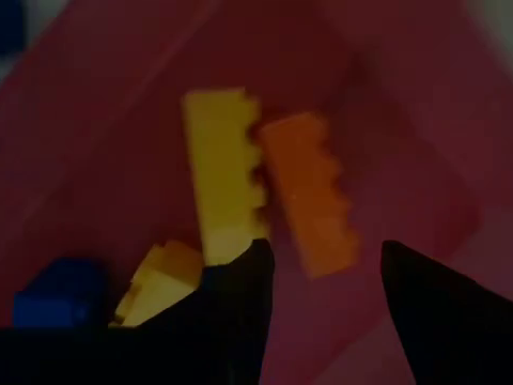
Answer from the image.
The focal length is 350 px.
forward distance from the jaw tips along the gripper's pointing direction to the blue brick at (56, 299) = 1 centimetre
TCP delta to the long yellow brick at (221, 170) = Left: 4 centimetres, up: 2 centimetres and forward: 2 centimetres
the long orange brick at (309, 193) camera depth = 13 centimetres
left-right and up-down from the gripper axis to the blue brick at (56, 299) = Left: 10 centimetres and down: 3 centimetres
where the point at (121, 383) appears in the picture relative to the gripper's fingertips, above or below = Below
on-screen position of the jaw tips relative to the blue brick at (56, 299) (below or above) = Above
